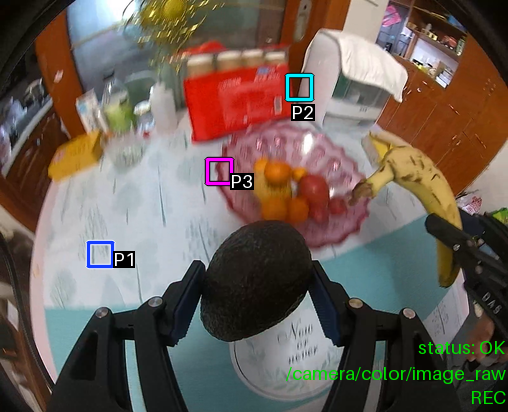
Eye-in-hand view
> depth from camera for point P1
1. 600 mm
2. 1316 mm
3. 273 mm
3. 273 mm
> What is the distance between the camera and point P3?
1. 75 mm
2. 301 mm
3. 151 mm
2. 301 mm
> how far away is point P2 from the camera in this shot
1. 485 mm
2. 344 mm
1. 485 mm
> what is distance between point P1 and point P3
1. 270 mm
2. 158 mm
1. 270 mm
